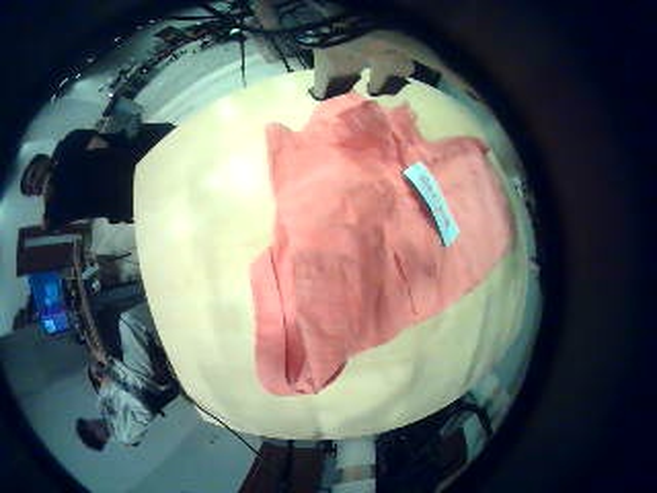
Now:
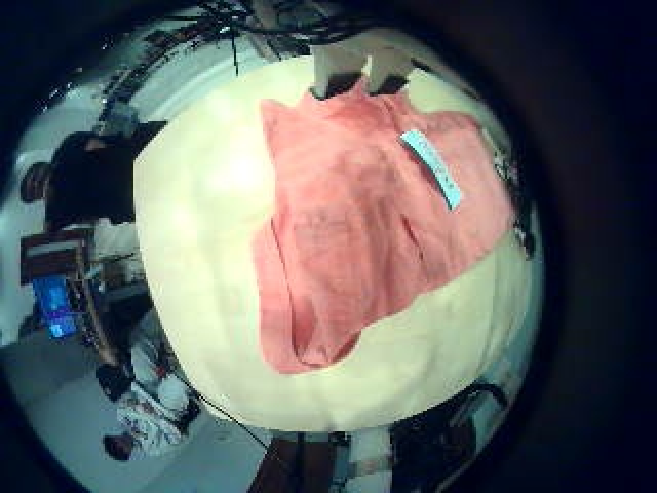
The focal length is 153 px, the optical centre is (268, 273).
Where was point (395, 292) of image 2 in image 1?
[383, 325]
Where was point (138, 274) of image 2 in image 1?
[134, 275]
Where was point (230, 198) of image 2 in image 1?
[231, 221]
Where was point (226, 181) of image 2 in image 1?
[228, 204]
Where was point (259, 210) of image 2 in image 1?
[259, 235]
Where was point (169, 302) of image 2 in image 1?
[166, 315]
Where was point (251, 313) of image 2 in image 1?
[247, 333]
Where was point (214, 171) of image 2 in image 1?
[216, 191]
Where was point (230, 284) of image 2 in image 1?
[228, 305]
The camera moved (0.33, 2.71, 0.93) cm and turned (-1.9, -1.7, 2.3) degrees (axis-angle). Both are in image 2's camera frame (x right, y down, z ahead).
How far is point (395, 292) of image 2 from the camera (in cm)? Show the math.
Same point in image 1: (383, 325)
Lens distortion: too large to triangulate
Depth ≈ 10.8 cm
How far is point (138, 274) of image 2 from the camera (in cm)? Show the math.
Same point in image 1: (134, 275)
Lens distortion: too large to triangulate
Depth ≈ 150.6 cm
